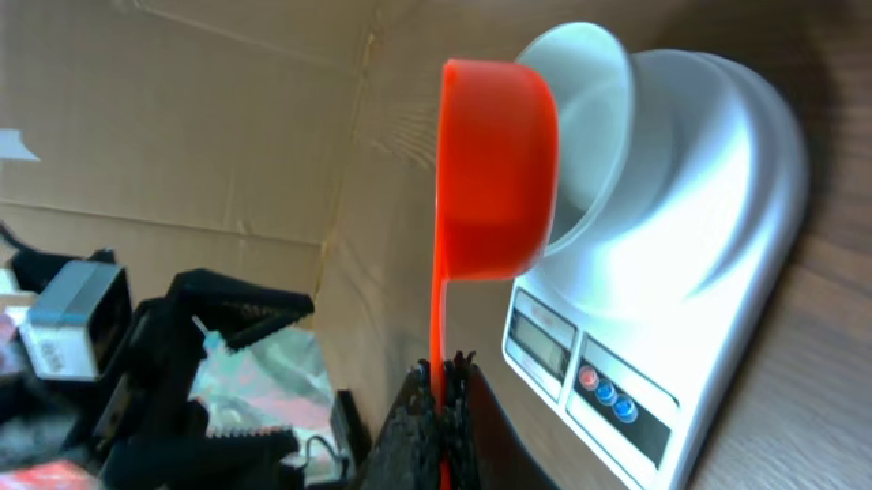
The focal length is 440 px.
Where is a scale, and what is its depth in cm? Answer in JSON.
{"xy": [636, 306], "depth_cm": 21.9}
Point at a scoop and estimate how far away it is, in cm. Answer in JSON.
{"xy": [488, 188], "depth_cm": 9.8}
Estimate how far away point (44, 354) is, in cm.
19.5
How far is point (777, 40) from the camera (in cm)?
20.9
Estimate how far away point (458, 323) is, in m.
0.44
